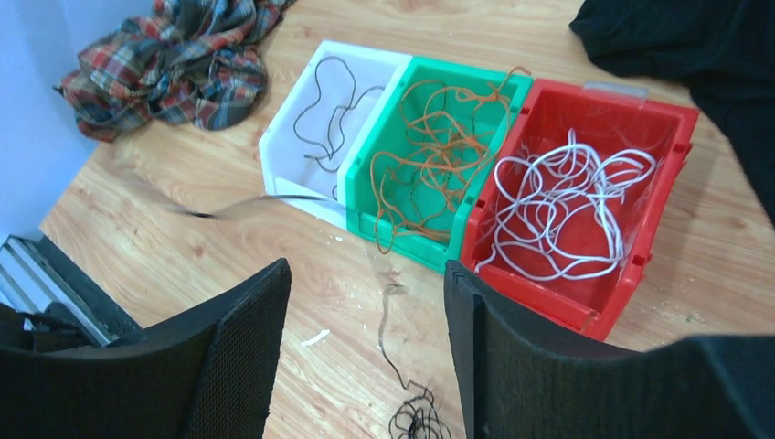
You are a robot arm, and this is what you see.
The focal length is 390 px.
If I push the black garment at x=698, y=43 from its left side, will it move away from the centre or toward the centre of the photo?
away from the centre
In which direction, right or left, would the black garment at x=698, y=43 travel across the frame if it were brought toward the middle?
left
